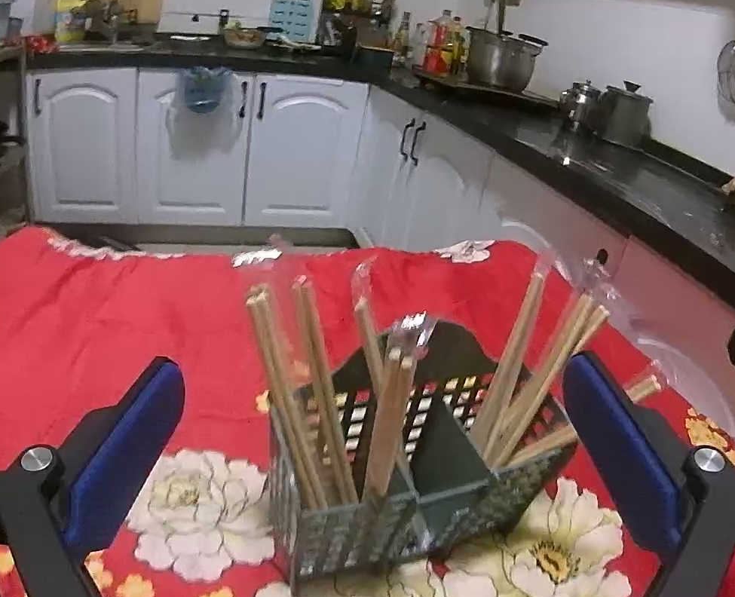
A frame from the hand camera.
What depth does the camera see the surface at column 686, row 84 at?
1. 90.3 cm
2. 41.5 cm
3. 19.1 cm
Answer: 1.
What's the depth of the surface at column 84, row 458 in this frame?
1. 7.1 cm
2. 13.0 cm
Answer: 1.
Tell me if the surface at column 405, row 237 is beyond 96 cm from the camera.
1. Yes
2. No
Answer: 1.
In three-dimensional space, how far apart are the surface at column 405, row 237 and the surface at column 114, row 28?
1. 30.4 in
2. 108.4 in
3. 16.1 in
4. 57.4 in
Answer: 4.
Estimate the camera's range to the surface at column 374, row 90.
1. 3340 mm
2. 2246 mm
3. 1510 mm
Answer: 3.
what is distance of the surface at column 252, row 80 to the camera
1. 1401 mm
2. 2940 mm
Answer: 1.
